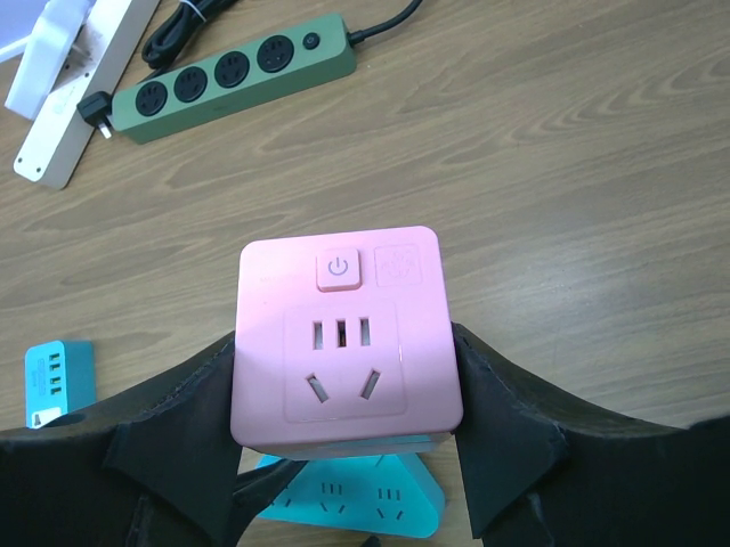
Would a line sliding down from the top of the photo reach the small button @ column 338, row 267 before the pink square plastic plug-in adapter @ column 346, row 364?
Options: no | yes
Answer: yes
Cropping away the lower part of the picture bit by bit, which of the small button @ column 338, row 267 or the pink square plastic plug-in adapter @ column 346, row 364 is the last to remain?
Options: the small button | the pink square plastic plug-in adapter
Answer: the small button
